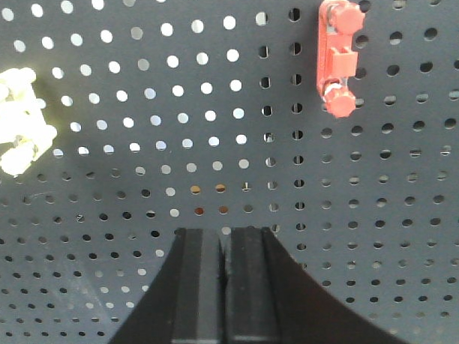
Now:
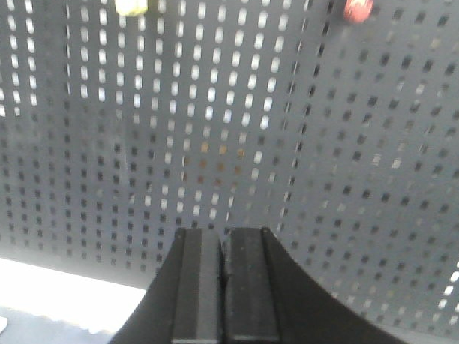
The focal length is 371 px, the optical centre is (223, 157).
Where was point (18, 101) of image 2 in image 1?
out of view
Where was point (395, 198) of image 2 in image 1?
[438, 277]
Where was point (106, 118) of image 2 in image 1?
[57, 257]
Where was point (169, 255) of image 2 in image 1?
on the gripper
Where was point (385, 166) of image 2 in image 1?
[418, 245]
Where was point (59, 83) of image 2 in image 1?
out of view
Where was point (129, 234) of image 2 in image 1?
out of view
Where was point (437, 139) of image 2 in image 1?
out of view
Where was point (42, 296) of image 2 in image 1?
out of view
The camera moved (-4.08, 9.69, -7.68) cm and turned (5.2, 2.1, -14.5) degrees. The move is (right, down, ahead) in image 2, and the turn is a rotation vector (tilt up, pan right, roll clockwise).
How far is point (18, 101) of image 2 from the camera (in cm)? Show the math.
In image 1: out of view, so can't triangulate
Estimated depth ≈ 34.2 cm
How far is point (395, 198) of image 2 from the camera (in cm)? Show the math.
In image 1: (438, 277)
Lens distortion: small
Without the rotation = (438, 277) rotated by (-5.2, -2.1, 14.5) degrees = (387, 363)
Disparity in y = 363 − 198 = 165 px
Pixels from centre = 363 − 157 = 206 px
Depth = (focal length × move down − pixels from centre × move ahead) / disparity = (371 × 9.69 − 206 × (-7.68)) / 165 = (3594.99 − (-1582.08)) / 165 = 5177.07 / 165 = 31.4 cm
